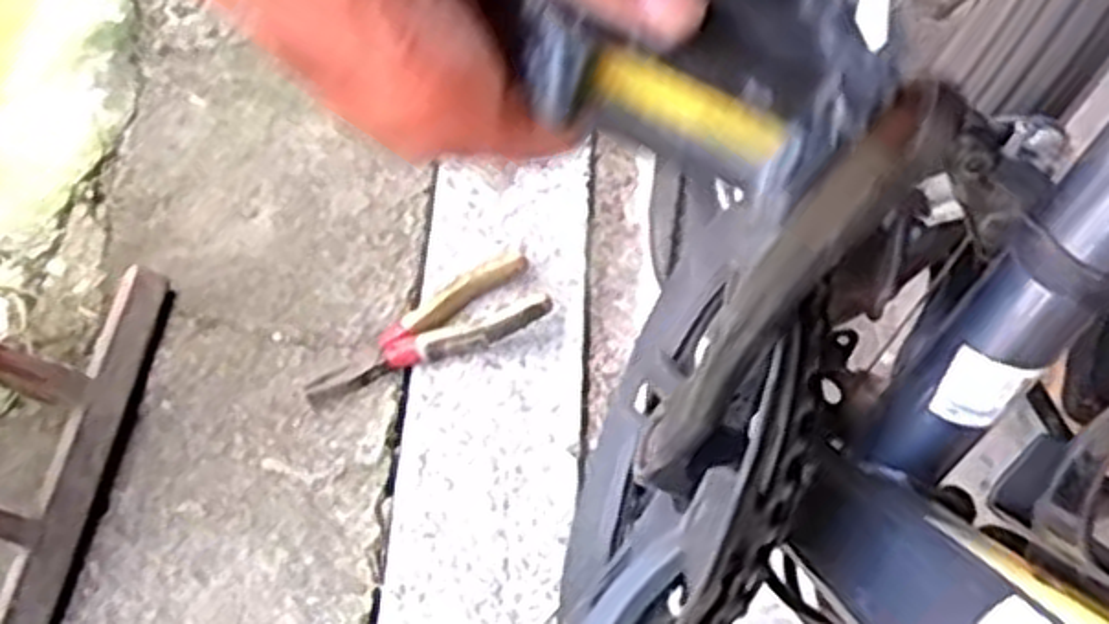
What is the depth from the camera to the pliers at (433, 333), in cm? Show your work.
Opposite edges: (303, 390), (526, 268)
True size across the view ≈ 16.7 cm
Size in the image = √((526 − 303)² + (390 − 268)²) = 254 px
Focal length ≈ 1180 px
Distance = focal length × true size / size in the image = 1180 × 16.7 / 254 = 77.6 cm
